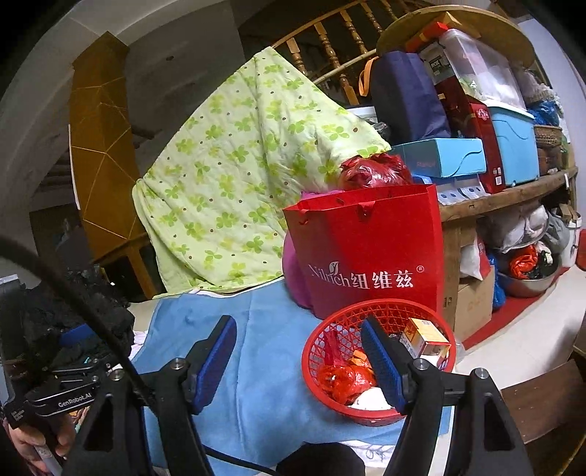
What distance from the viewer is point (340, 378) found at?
11.47 inches

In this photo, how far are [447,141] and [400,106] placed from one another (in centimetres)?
21.6

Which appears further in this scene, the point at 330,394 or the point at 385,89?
the point at 385,89

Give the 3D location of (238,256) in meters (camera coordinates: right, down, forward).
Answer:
(-0.308, -0.010, 1.172)

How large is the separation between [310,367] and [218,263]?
0.942 m

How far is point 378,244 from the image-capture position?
0.367 m

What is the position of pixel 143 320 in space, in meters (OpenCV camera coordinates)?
(-0.771, 0.312, 0.909)

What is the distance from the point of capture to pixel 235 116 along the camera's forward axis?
1.092 m

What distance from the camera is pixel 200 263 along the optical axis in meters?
1.127

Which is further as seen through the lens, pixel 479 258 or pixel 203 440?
pixel 479 258

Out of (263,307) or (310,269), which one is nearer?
(310,269)

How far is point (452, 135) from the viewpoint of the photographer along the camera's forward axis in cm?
56.1

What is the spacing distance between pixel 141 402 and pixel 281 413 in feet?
1.235

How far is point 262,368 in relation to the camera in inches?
19.34

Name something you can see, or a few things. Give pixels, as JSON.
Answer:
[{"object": "round red plastic mesh basket", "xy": [319, 352]}]

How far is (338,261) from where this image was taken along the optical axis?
0.432m

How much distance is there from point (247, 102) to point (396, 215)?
121.6 cm

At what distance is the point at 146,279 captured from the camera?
112.6 cm
